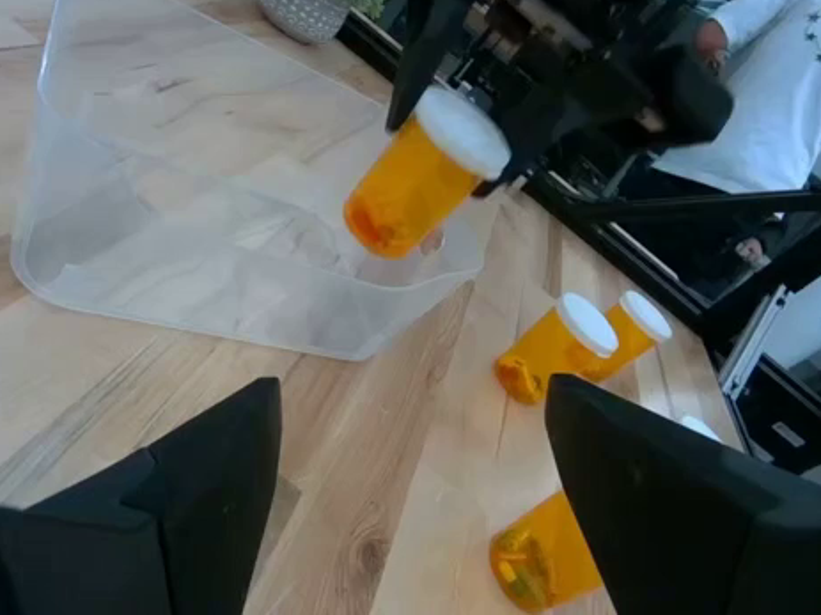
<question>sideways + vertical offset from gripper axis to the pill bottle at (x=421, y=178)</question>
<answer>Right: 0.011 m, then up: 0.023 m.</answer>
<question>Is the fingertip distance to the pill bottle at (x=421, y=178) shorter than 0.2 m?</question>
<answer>Yes.</answer>
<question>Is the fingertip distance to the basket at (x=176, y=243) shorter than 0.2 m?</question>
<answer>Yes.</answer>
